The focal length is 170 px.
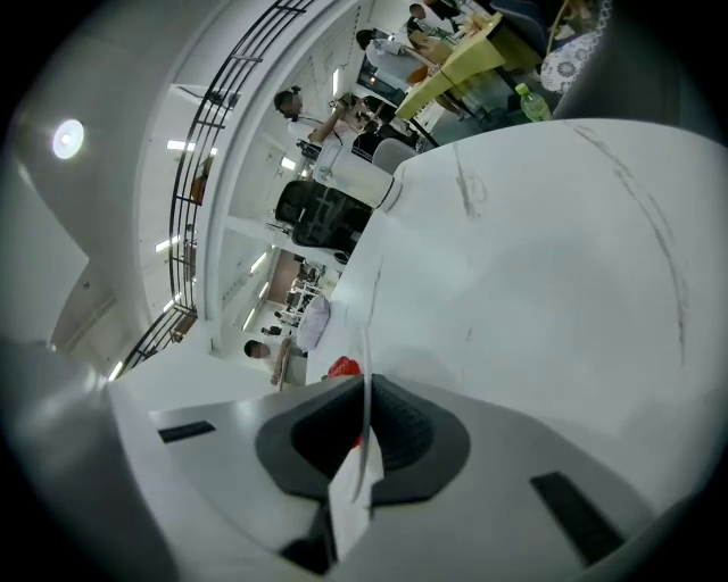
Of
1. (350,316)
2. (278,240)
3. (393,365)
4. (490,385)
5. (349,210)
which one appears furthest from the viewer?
(278,240)

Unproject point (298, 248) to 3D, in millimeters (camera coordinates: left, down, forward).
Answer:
(1155, -721, 2709)

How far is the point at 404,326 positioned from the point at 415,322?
1.9 centimetres

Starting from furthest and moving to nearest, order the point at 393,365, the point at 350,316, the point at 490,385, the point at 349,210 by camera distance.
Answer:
the point at 349,210
the point at 350,316
the point at 393,365
the point at 490,385

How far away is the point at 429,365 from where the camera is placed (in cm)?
14.0

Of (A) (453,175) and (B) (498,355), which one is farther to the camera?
(A) (453,175)

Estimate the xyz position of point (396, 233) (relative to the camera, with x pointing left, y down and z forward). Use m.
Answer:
(-0.050, -0.103, 0.293)

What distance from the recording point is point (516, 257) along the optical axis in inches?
3.90

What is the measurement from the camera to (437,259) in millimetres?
178

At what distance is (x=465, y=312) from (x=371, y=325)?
159 millimetres

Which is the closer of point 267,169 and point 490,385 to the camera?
point 490,385

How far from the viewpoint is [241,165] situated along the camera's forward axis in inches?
75.70

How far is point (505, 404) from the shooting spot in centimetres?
7.5

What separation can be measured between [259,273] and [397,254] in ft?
18.139

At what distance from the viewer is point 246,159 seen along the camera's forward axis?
1.957 meters

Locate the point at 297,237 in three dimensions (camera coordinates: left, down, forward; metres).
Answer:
(0.476, -0.369, 1.086)

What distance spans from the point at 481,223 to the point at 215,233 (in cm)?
356.7

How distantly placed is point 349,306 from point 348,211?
88.9 cm

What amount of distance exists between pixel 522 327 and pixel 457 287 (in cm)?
6.6

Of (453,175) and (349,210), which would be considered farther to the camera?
(349,210)

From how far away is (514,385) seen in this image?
0.246ft

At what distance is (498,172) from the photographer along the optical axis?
12.6cm

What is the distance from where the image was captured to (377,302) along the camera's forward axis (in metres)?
0.272
